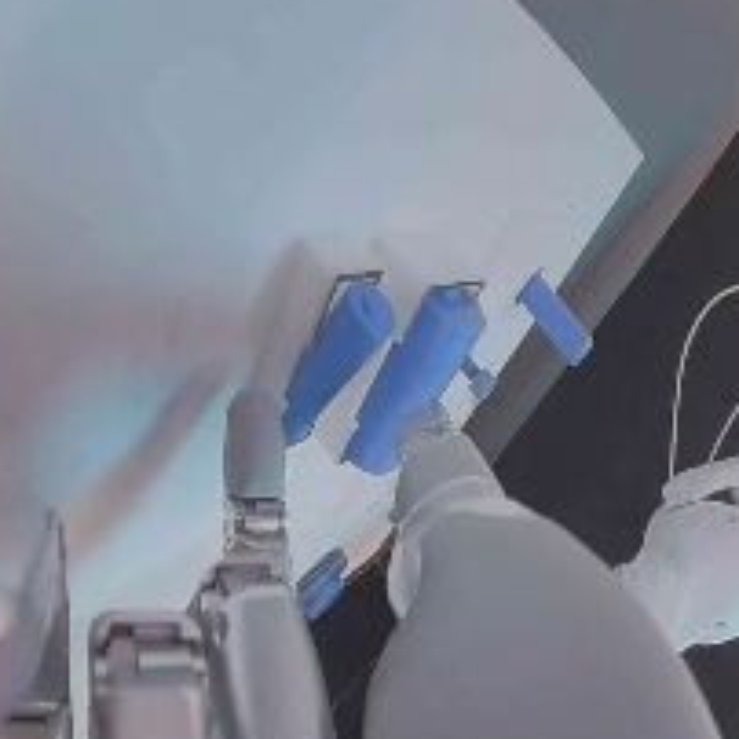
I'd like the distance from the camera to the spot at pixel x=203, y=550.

7.1 inches

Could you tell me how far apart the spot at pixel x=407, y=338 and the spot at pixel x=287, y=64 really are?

3.0 inches

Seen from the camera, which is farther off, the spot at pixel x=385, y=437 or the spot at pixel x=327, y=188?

the spot at pixel x=385, y=437

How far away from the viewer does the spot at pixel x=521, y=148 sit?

6.9 inches

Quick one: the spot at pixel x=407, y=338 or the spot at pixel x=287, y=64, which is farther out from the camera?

the spot at pixel x=407, y=338

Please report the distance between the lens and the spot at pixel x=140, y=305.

3.7 inches

